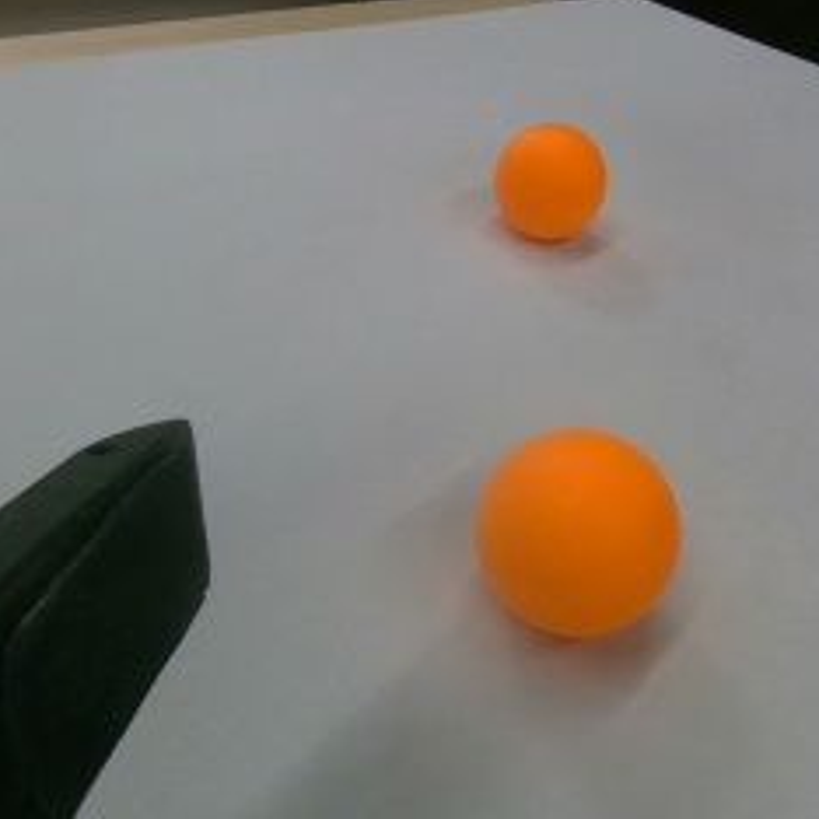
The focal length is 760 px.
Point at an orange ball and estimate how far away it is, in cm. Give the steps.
Location: (579, 512)
Edge pixels: (577, 432), (577, 635)
Size in pixels = 635 - 432 = 203 px
Physical size ≈ 3.6 cm
Distance = focal length · physical size / size in pixels = 760 · 3.6 / 203 = 13.5 cm
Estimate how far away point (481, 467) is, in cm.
18.4
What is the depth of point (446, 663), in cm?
14.5
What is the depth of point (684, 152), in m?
0.356
